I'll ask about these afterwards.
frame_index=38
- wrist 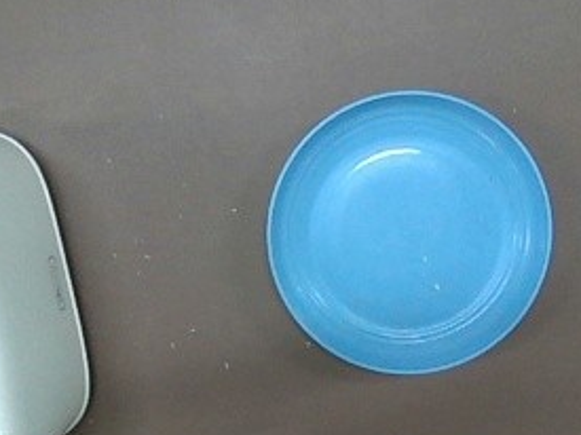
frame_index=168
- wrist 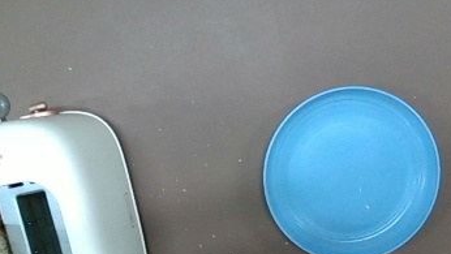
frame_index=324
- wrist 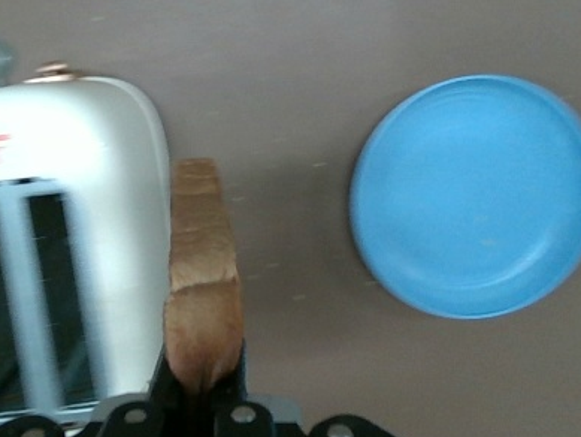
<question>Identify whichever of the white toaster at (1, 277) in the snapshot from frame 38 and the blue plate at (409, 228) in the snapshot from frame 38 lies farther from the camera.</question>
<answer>the blue plate</answer>
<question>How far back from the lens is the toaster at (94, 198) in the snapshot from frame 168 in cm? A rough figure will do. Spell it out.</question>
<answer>forty-four centimetres</answer>
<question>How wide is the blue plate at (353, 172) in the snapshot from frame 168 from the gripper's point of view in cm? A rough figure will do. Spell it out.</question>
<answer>twenty centimetres</answer>
